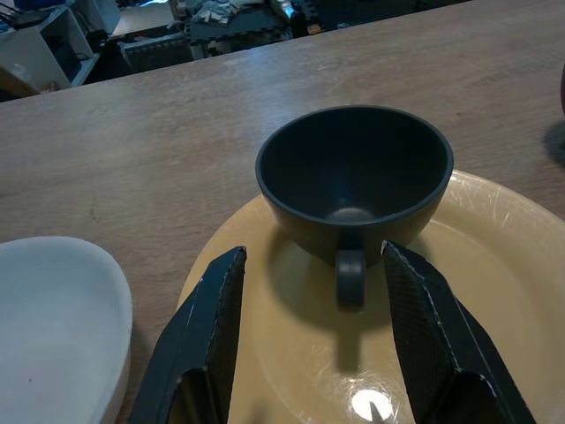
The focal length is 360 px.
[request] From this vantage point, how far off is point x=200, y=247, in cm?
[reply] 26.2
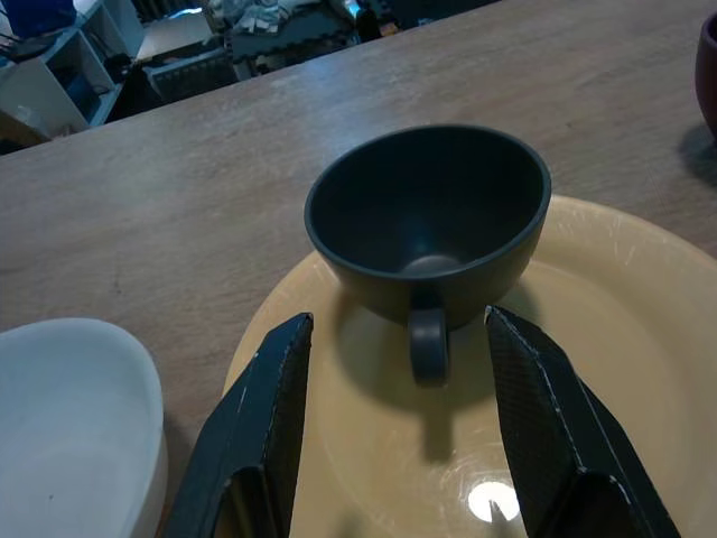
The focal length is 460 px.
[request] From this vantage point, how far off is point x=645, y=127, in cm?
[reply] 30.8
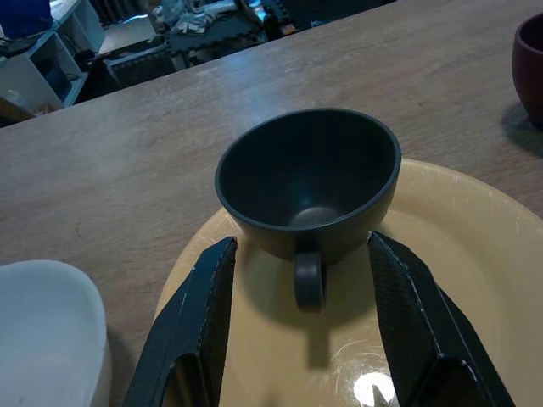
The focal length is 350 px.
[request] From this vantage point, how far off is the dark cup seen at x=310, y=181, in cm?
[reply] 24.4
